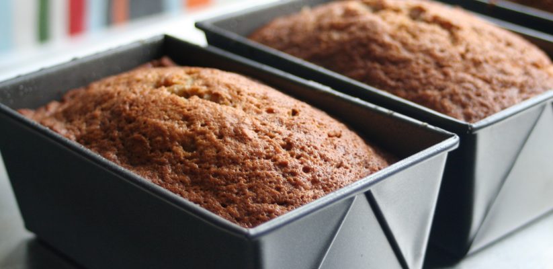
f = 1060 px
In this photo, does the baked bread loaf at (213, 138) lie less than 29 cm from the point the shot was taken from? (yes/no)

no

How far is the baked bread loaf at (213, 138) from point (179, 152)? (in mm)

18 mm

